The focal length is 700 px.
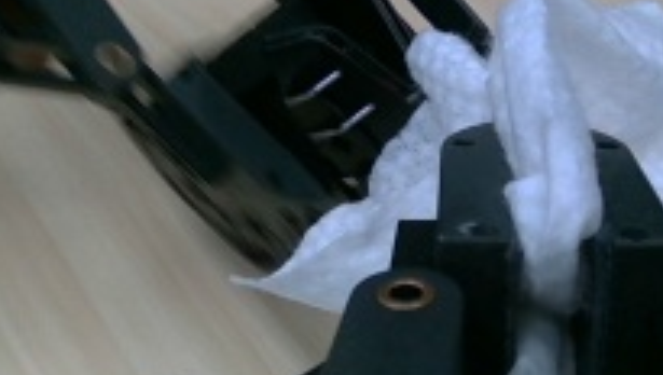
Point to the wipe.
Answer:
(583, 111)

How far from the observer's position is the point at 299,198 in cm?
13.9

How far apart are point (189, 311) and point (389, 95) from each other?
0.128m

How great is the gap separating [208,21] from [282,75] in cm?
22.6

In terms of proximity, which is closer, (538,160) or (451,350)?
(451,350)

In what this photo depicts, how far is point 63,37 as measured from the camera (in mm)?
129

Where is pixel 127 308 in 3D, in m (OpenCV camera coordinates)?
(-0.064, 0.038, 0.245)

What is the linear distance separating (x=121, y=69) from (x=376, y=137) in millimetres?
49

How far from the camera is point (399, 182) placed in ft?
0.346

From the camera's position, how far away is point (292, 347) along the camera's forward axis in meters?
0.223

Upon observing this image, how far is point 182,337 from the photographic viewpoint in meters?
0.233

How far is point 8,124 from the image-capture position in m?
0.323

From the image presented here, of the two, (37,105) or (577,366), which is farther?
(37,105)

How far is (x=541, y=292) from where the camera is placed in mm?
80

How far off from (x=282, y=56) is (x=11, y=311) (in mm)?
159

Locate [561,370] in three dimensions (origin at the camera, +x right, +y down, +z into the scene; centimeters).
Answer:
(2.7, 2.2, 8.1)

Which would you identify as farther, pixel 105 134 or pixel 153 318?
pixel 105 134

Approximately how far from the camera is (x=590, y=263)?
0.250 ft
